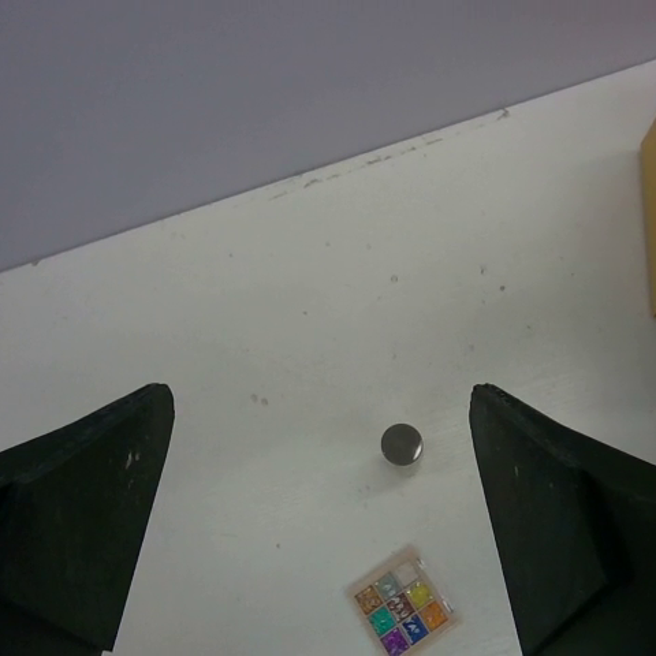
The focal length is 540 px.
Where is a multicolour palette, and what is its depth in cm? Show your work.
Pixel: (398, 602)
Endpoints: (367, 628), (434, 585)
Size in the image = sqrt((434 - 367)**2 + (628 - 585)**2) = 80 px
Real size ~ 6.6 cm
Distance = focal length * real size / size in the image = 540 * 6.6 / 80 = 44.5 cm
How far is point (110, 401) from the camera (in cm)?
53.7
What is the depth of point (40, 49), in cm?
39.4
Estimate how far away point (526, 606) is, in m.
0.106
